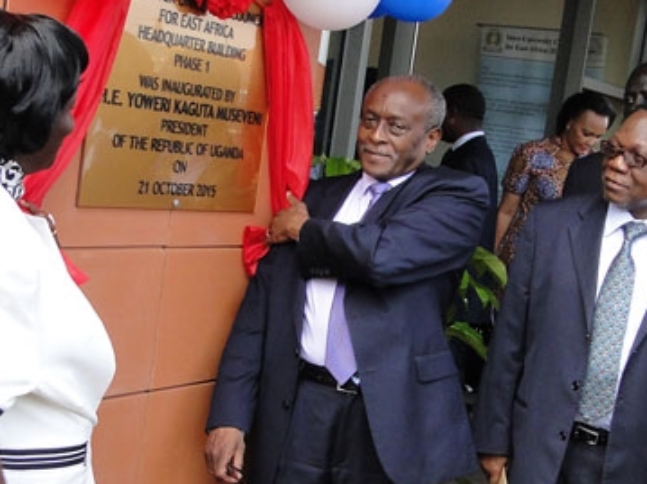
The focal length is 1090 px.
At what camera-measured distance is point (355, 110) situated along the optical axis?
4.05 meters

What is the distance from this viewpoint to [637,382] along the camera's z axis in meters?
2.68

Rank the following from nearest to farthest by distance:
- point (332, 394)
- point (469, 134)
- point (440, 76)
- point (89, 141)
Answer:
point (89, 141), point (332, 394), point (469, 134), point (440, 76)

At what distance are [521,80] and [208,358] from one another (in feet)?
13.7

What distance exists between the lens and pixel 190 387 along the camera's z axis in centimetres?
280

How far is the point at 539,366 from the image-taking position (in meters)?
2.79

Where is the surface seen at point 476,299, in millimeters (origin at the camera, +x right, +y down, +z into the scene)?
(495, 186, 3495)

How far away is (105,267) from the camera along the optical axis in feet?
8.11

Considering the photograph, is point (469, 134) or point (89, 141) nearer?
point (89, 141)

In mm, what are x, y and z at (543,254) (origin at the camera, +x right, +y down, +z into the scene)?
(582, 34, 2851)

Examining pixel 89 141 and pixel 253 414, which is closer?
pixel 89 141

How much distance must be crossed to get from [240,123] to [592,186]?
1311 millimetres

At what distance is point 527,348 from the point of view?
286 cm

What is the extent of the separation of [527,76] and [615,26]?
0.82m

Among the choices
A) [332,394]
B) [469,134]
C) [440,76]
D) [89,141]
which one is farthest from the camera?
[440,76]

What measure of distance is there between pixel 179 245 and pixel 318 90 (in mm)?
671

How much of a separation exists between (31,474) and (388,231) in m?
1.24

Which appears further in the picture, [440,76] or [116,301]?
[440,76]

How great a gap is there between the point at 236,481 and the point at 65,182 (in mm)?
943

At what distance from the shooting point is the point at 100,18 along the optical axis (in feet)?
7.35

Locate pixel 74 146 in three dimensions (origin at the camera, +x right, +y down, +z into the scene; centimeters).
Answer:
(-51, -20, 229)

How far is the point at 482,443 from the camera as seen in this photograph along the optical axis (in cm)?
288

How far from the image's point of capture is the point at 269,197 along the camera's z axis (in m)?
2.92
